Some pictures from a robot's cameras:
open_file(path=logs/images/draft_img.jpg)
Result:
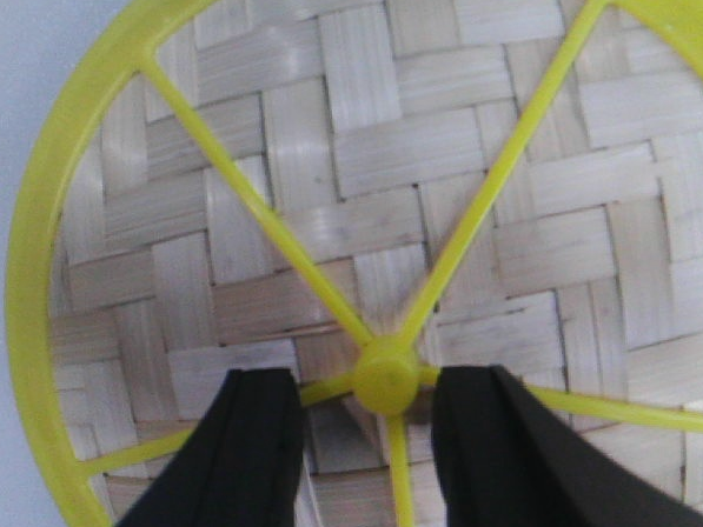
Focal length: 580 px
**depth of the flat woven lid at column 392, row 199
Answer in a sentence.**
The range from the camera to the flat woven lid at column 392, row 199 is 0.134 m.

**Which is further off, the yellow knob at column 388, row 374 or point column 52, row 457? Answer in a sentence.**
Of the yellow knob at column 388, row 374 and point column 52, row 457, the one with the larger depth is point column 52, row 457.

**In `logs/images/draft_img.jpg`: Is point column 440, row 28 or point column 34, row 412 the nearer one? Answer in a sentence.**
Between point column 440, row 28 and point column 34, row 412, the lens is nearest to point column 440, row 28.

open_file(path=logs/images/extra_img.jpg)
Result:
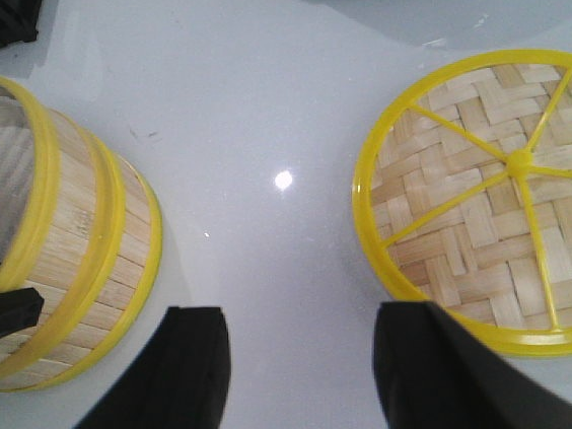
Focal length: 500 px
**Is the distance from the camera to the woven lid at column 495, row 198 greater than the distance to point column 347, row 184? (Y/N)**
N

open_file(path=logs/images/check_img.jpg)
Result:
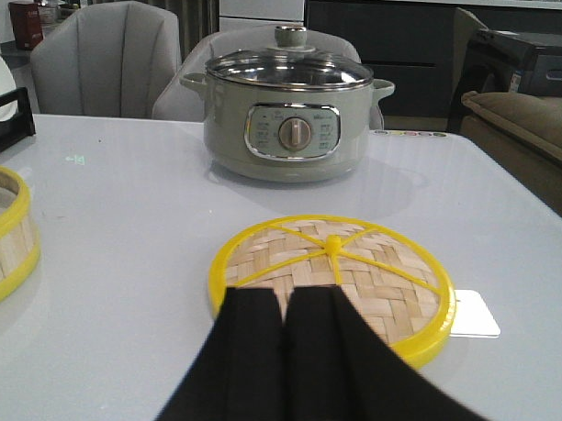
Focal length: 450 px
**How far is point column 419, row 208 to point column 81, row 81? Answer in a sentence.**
Measured in 3D, the distance from point column 419, row 208 to point column 81, row 81 is 1.285 m.

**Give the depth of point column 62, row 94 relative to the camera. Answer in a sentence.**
In this image, the depth of point column 62, row 94 is roughly 1.456 m.

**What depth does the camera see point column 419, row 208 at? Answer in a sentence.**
The distance between the lens and point column 419, row 208 is 0.594 m.

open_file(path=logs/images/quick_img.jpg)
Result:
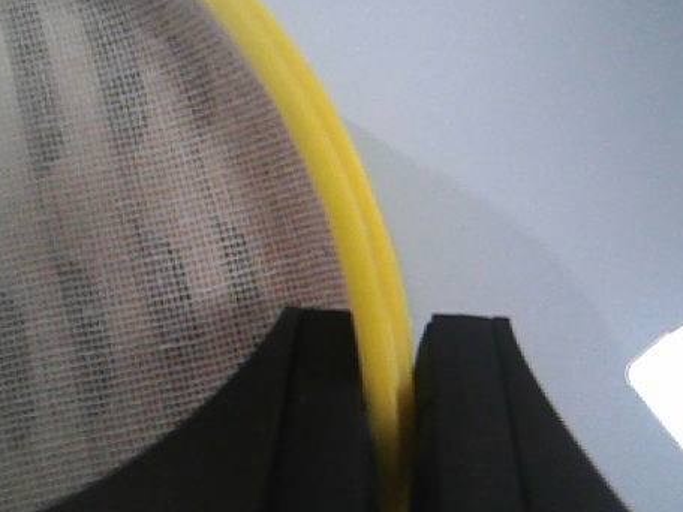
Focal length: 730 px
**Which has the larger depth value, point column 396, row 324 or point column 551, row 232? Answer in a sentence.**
Between point column 396, row 324 and point column 551, row 232, the object deeper in the scene is point column 551, row 232.

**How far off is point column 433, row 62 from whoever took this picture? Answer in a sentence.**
The estimated depth of point column 433, row 62 from the camera is 0.242 m.

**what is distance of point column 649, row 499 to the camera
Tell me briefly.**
The depth of point column 649, row 499 is 0.225 m.

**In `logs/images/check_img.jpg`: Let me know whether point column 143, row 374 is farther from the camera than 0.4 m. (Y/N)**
N

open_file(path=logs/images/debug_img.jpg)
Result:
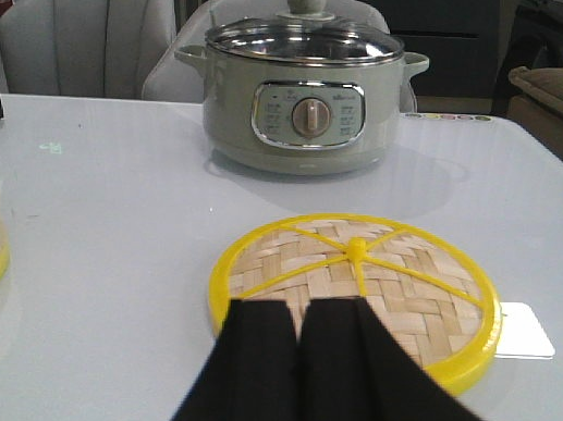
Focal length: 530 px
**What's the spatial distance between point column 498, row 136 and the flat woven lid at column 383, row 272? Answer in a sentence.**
The segment joining point column 498, row 136 and the flat woven lid at column 383, row 272 has a length of 0.510 m.

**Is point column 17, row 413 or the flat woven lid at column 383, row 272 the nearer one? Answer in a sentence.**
Of the flat woven lid at column 383, row 272 and point column 17, row 413, the one nearer the lens is point column 17, row 413.

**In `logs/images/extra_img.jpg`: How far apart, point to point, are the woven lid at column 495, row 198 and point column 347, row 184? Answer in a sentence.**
The straight-line distance between the woven lid at column 495, row 198 and point column 347, row 184 is 0.116 m.

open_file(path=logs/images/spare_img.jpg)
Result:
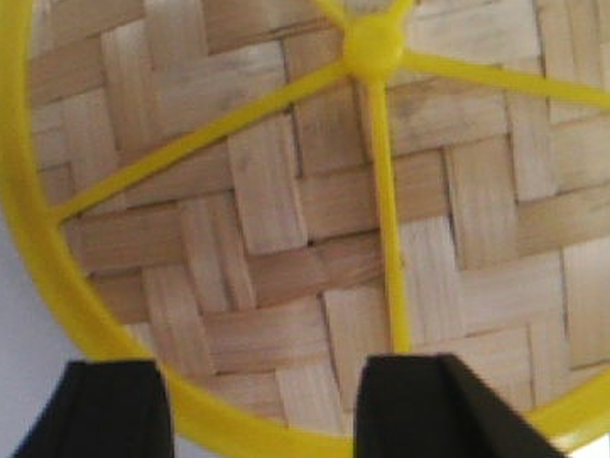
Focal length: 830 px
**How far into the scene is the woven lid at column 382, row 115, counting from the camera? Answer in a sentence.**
Looking through the camera, the woven lid at column 382, row 115 is about 0.200 m away.

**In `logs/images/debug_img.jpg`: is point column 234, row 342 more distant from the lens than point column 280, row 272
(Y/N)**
N

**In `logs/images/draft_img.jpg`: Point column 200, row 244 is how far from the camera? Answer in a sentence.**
The z-distance from the camera to point column 200, row 244 is 0.143 m.

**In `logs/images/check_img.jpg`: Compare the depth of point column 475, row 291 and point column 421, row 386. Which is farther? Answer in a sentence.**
Ranking point column 475, row 291 and point column 421, row 386 by depth, the farther comes out as point column 475, row 291.

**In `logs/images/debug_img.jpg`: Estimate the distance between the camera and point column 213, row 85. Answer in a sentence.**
The distance from the camera to point column 213, row 85 is 0.611 m.

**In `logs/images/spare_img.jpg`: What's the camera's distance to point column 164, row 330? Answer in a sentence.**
From the lens, point column 164, row 330 is about 0.222 m away.

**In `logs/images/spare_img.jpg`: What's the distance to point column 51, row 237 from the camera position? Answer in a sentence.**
Along the camera's viewing axis, point column 51, row 237 is 0.227 m out.

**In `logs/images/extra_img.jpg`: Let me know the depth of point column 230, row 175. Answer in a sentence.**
From the lens, point column 230, row 175 is about 0.433 m away.

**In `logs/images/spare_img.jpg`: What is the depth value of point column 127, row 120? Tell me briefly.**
The depth of point column 127, row 120 is 0.216 m.

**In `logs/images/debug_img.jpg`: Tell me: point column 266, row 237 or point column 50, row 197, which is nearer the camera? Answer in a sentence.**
Between point column 266, row 237 and point column 50, row 197, the one that comes first in depth is point column 266, row 237.

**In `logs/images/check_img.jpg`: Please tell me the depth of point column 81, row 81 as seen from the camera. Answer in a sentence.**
By my estimate, point column 81, row 81 is 1.477 m from the camera.

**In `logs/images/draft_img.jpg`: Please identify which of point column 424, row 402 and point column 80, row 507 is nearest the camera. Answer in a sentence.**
In the comparison between point column 424, row 402 and point column 80, row 507, the closer to the camera is point column 424, row 402.

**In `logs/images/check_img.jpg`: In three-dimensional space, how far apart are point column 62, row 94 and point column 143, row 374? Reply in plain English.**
Straight-line distance, point column 62, row 94 to point column 143, row 374: 1.369 m.

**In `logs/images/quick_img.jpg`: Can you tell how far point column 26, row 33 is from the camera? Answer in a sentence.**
The estimated depth of point column 26, row 33 from the camera is 0.164 m.

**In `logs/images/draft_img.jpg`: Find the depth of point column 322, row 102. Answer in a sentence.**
The range from the camera to point column 322, row 102 is 0.138 m.

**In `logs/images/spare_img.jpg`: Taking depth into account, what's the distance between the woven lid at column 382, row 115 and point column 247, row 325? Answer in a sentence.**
The segment joining the woven lid at column 382, row 115 and point column 247, row 325 has a length of 0.064 m.

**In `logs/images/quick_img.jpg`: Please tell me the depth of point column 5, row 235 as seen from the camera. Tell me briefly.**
The camera depth at point column 5, row 235 is 0.165 m.

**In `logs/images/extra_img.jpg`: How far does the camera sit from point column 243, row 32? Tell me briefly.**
The camera depth at point column 243, row 32 is 0.493 m.

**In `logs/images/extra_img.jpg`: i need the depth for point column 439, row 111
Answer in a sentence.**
Point column 439, row 111 has a depth from the camera of 0.367 m.

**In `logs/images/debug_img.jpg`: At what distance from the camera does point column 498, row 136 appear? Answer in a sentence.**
Point column 498, row 136 has a depth from the camera of 0.808 m.

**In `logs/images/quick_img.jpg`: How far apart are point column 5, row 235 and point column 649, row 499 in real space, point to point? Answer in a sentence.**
distance from point column 5, row 235 to point column 649, row 499 is roughly 0.193 m

